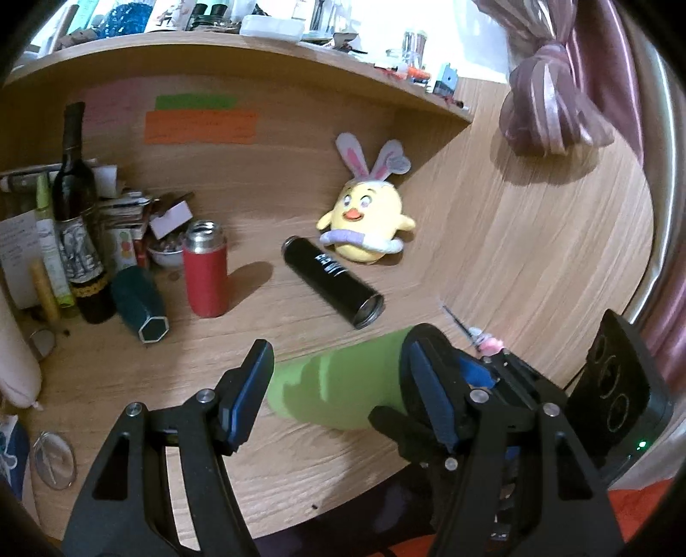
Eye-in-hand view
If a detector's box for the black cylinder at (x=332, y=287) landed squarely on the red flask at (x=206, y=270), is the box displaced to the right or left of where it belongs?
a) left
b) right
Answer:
a) left
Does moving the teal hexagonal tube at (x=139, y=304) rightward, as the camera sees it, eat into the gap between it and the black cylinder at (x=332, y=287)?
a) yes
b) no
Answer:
a) yes
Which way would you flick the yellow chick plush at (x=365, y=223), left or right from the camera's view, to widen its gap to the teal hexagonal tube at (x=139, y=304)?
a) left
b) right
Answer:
b) right
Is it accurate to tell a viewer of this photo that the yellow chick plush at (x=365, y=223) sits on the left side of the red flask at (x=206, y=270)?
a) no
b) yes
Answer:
a) no
